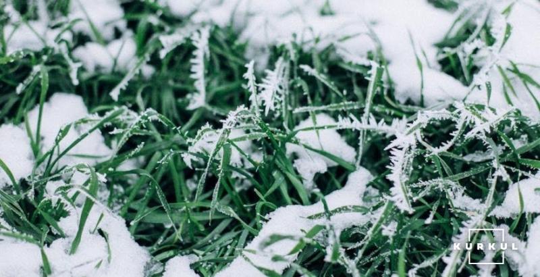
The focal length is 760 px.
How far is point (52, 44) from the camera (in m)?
0.64
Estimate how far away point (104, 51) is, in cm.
66.5
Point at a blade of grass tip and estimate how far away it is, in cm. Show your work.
Pixel: (368, 102)
Opposite edges: (356, 167), (376, 63)
Apparent size = √((376 - 356)² + (167 - 63)²) = 106 px
Physical size ≈ 8.0 cm
Depth = focal length × physical size / apparent size = 760 × 8.0 / 106 = 57.4 cm
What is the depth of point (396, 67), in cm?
62.9
